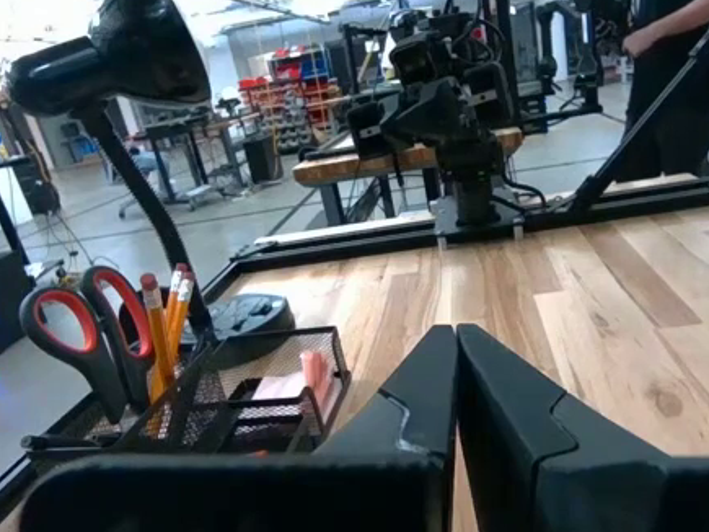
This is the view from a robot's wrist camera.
(1) Would you say the spot at (x=504, y=183) is behind the spot at (x=259, y=227), depth-wise, from the camera's view?
Solution: no
(2) Which is farther away in this picture, the spot at (x=693, y=185) or the spot at (x=250, y=95)?
Solution: The spot at (x=250, y=95) is further.
(3) Okay, the spot at (x=131, y=332) versus the spot at (x=418, y=121): which one's closer to the camera?
Solution: That's the spot at (x=131, y=332).
